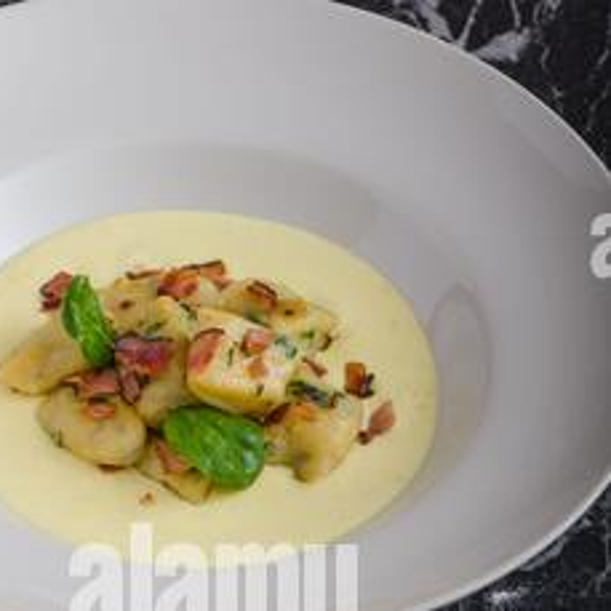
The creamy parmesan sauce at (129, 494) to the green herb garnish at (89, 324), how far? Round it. I get 6 centimetres.
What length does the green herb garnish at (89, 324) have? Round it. Around 3 centimetres long.
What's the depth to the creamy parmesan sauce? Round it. I'd say 117 centimetres.
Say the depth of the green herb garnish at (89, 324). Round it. It's roughly 118 centimetres from the lens.
